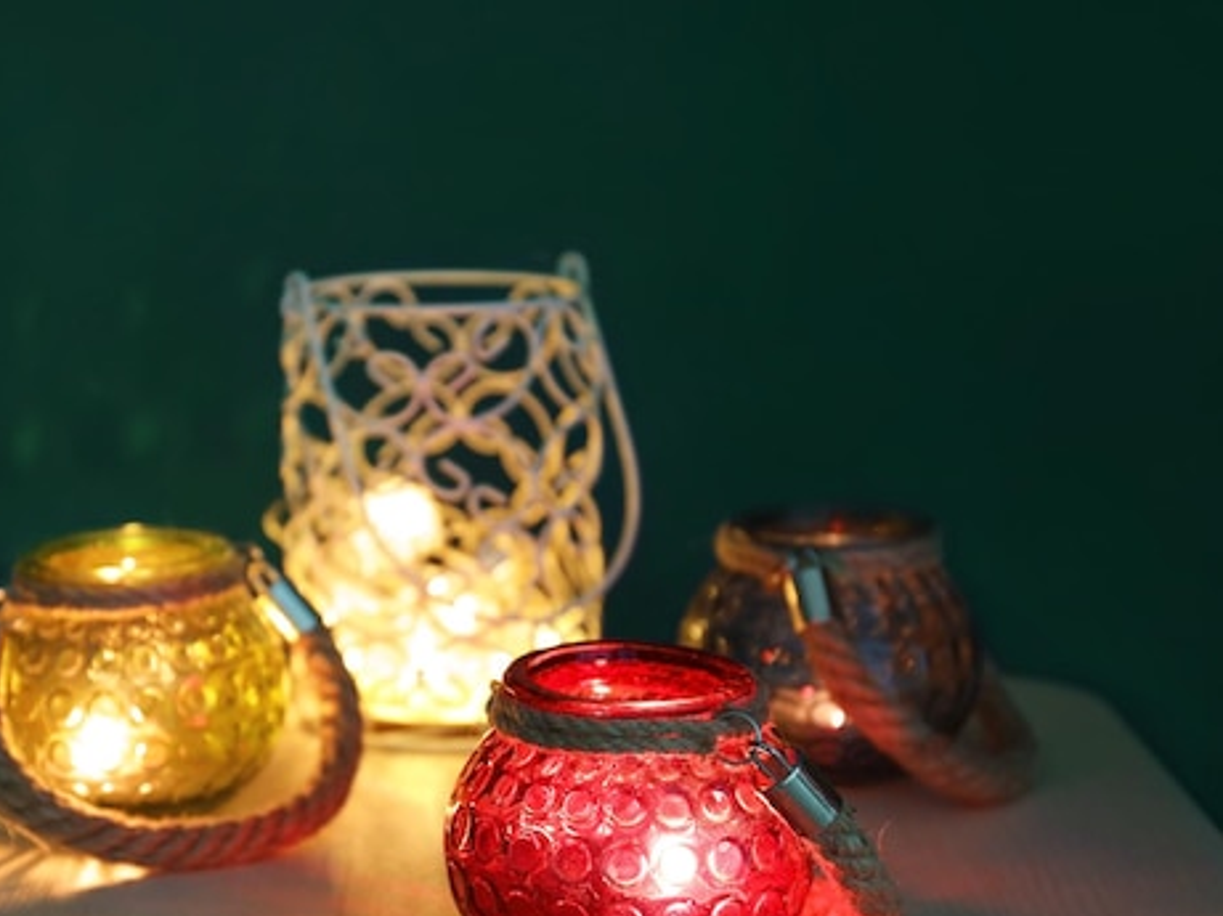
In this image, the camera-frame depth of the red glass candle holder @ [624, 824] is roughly 74.3 cm.
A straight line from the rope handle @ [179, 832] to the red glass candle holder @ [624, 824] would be 15.6 cm long.
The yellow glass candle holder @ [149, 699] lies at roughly 85.5 cm from the camera.
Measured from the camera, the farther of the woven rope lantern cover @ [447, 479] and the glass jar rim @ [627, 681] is the woven rope lantern cover.
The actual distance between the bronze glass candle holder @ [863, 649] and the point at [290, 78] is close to 29.4 cm.
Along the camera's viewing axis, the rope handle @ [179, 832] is 83.8 cm out.
